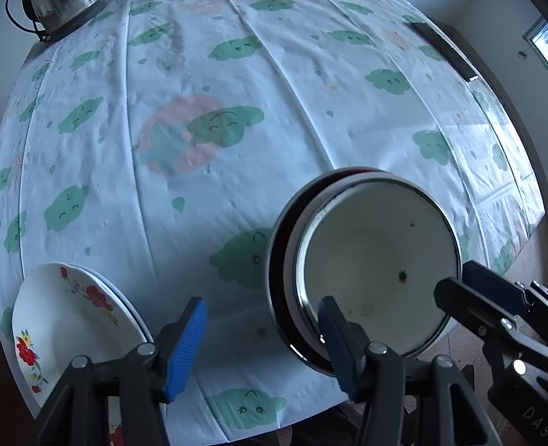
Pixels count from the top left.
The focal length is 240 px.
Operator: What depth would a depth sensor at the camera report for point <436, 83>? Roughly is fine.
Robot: roughly 25 cm
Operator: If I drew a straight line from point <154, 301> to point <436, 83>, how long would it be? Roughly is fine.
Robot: roughly 45 cm
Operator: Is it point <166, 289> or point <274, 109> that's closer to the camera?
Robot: point <166, 289>
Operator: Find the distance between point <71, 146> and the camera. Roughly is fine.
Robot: roughly 19 cm
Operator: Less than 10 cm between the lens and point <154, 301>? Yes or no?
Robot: no
